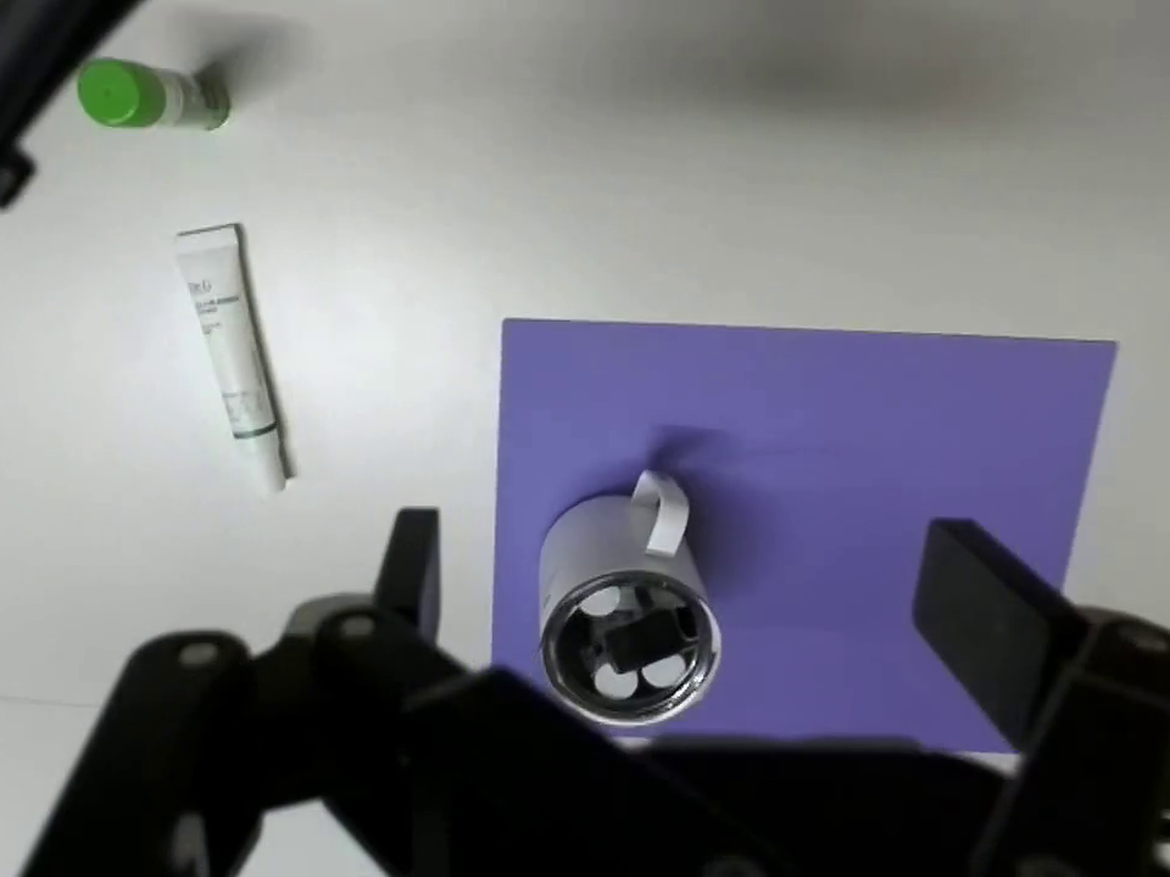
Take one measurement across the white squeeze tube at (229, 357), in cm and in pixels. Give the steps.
Actual size ≈ 12.4 cm
Endpoints: (204, 230), (251, 463)
Apparent size = √((251 − 204)² + (463 − 230)²) = 238 px
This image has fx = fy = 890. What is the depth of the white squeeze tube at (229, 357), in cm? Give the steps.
Depth = focal length × actual size / apparent size = 890 × 12.4 / 238 = 46.4 cm
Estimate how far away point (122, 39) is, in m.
0.432
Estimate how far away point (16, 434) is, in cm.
49.9
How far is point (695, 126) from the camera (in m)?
0.442
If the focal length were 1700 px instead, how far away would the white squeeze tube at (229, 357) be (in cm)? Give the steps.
Depth = focal length × actual size / apparent size = 1700 × 12.4 / 238 = 88.6 cm
